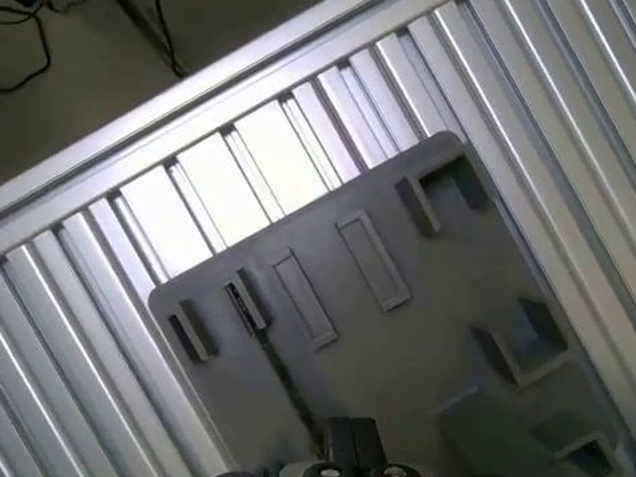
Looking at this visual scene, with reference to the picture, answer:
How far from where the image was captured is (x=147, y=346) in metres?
0.31

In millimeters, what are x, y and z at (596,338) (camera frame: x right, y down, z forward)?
(168, 61, 315)

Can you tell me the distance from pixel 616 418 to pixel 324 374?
182 millimetres

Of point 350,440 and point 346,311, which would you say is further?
point 346,311

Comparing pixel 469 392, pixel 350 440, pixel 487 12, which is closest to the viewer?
pixel 350 440

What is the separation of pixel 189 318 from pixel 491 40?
243 millimetres

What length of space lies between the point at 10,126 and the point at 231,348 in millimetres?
1118

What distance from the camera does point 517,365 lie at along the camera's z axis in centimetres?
26.8

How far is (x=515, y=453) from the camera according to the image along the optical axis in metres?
0.21

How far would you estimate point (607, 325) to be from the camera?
31.6 centimetres

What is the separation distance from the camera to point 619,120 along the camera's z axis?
0.32m

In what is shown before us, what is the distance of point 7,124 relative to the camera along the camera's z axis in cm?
117.0

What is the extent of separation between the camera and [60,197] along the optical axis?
317mm

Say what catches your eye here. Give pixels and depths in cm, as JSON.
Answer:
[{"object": "ram", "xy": [278, 360], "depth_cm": 30.5}, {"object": "plate", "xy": [418, 346], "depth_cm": 30.5}]

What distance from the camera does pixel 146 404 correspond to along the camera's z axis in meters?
0.31

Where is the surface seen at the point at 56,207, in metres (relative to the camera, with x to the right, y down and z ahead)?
(-0.158, -0.018, 0.316)

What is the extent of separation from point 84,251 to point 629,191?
332mm

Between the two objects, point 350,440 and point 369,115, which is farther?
point 369,115
